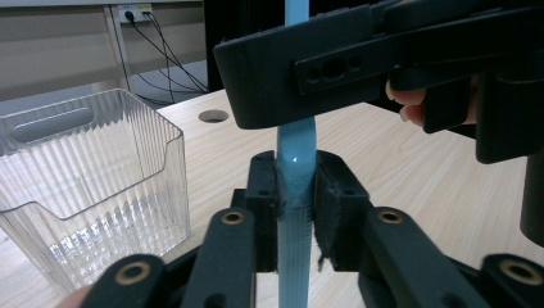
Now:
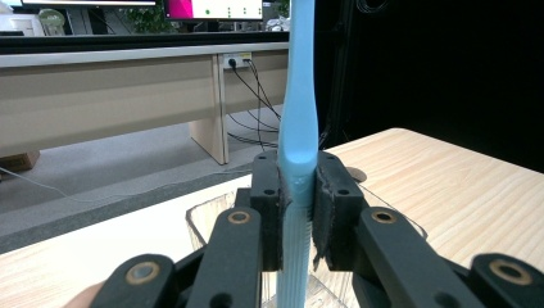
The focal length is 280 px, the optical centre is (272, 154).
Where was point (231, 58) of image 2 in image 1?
[127, 10]
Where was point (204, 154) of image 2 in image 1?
hidden
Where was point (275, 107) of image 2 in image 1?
[185, 66]
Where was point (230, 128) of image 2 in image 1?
[141, 91]
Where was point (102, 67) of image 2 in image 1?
out of view
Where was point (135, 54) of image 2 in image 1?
out of view
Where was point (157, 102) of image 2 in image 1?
[41, 62]
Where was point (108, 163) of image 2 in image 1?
out of view
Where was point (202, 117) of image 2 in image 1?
[104, 78]
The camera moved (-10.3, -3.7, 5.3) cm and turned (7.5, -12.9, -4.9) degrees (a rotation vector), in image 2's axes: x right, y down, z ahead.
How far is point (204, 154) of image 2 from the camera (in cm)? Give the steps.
Match in image 1: hidden, so can't triangulate
Estimated depth ≈ 189.6 cm
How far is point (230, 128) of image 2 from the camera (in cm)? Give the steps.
Match in image 1: (141, 91)
Lens distortion: small
Corrected for the turn = (141, 91) rotated by (-7.5, 12.9, 4.9) degrees = (217, 124)
Shift in x = 217 - 230 = -13 px
Pixels from centre = 217 - 272 = -55 px
Depth = (focal length * move right - pixels from centre * move ahead) / shift = (280 * (-10.3) - (-55) * 5.3) / (-13) = (-2884 - (-291.5)) / (-13) = -2592.5 / (-13) = 199.4 cm
